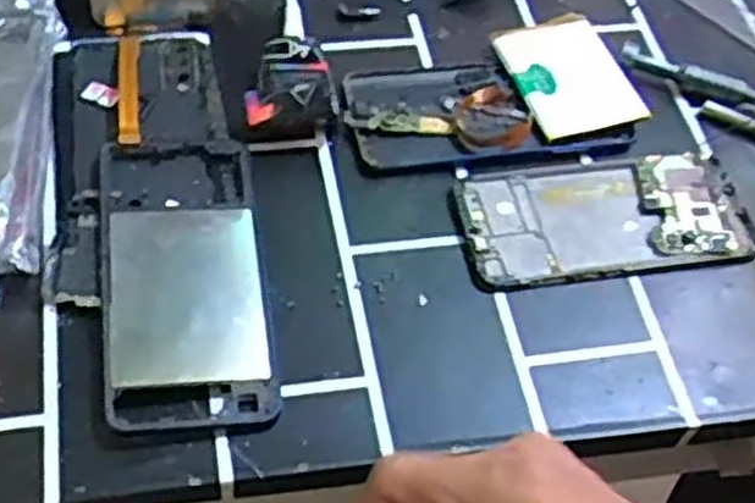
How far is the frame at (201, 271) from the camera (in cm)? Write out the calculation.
Edges: (194, 146), (207, 431)
True span ≈ 13.4 cm
Span in pixels = √((207 - 194)² + (431 - 146)²) = 285 px
Focal length ≈ 910 px
Depth = focal length × true span / span in pixels = 910 × 13.4 / 285 = 42.8 cm
